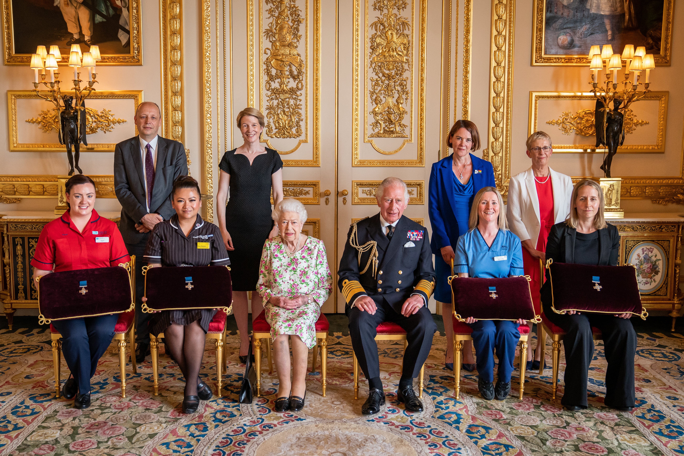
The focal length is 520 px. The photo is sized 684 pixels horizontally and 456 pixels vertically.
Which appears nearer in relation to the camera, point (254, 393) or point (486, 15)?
point (254, 393)

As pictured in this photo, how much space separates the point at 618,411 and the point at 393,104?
2998mm

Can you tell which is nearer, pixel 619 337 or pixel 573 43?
pixel 619 337

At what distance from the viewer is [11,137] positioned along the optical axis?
461cm

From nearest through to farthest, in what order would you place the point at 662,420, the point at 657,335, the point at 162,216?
1. the point at 662,420
2. the point at 162,216
3. the point at 657,335

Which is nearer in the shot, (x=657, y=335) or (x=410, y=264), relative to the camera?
(x=410, y=264)

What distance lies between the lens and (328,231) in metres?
4.78

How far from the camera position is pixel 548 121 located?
4.66 metres

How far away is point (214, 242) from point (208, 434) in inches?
41.8

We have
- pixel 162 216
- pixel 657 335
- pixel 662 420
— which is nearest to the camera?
pixel 662 420

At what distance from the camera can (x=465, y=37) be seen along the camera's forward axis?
4590 millimetres

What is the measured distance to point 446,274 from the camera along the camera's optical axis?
3.42m

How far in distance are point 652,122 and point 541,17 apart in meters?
1.37

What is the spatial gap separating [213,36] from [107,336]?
2.83m

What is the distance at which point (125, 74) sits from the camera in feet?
15.0

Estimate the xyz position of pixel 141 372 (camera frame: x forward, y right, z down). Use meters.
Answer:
(3.35, -1.28, 0.93)

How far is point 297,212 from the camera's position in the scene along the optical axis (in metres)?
2.94

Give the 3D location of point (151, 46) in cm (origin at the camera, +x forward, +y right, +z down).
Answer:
(457, -167, -159)

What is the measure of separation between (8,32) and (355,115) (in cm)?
310

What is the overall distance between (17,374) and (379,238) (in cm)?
244

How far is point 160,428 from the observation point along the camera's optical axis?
261 centimetres

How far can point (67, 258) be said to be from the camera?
301 centimetres

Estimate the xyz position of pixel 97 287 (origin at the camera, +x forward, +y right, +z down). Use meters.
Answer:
(2.87, -1.34, 0.33)
